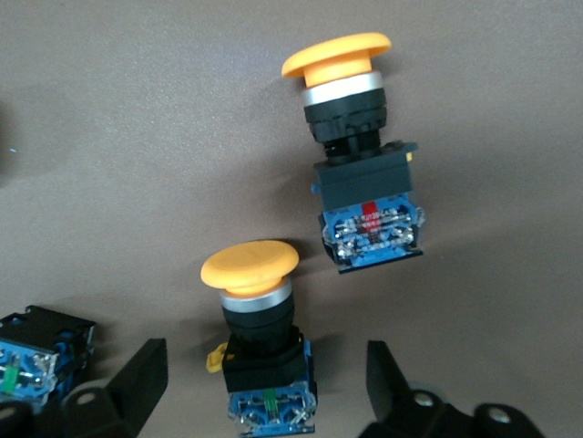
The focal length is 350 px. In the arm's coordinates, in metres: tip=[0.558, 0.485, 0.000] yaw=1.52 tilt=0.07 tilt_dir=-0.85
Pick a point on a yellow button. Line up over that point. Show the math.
Yellow button: pixel (339, 58)
Going straight down, the gripper lands at: (270, 348)
Offset right in the picture ≈ 0.028 m
Offset up in the picture ≈ 0.121 m
Picture right, in the arm's axes = (cos(yaw), sin(yaw)) = (cos(1.52), sin(1.52)) = (0.051, 0.999)
Picture up, in the arm's axes = (-sin(yaw), cos(yaw)) = (-0.999, 0.051)
Move = offset right · picture right + offset up · picture up = 0.028 · (0.051, 0.999) + 0.121 · (-0.999, 0.051) = (-0.119, 0.034) m
Target = tip + move = (0.558, 0.485) + (-0.119, 0.034) = (0.439, 0.519) m
Length of the move = √((-0.119)² + 0.034²) = 0.124 m
Lined up to begin with (within 0.02 m)? 0.124 ≥ 0.02, so no
